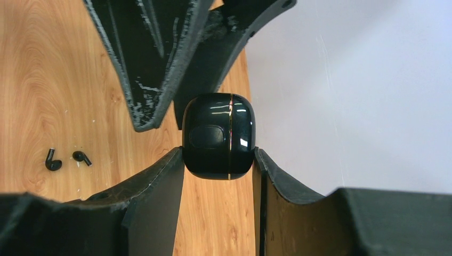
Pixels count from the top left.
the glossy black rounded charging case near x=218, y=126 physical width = 4.2 cm.
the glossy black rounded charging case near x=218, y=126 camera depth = 13.1 cm.
